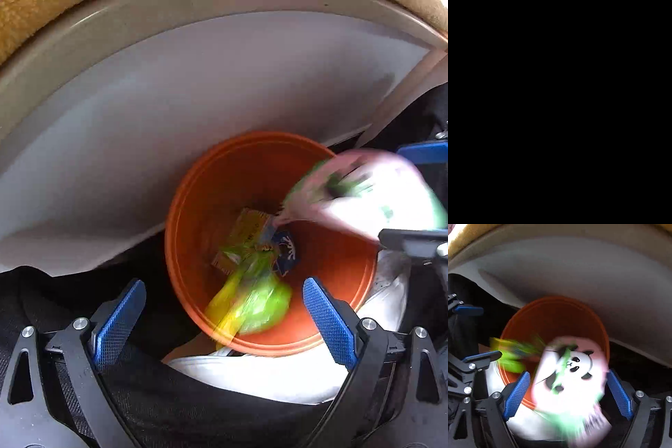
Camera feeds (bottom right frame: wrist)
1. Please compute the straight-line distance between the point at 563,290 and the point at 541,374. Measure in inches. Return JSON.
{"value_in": 6.0}
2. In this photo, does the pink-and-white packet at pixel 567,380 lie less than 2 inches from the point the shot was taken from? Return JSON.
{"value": false}
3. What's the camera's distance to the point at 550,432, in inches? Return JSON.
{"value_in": 6.6}
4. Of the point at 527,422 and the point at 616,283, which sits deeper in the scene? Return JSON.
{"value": "point at 527,422"}
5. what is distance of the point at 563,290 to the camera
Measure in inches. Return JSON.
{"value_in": 8.0}
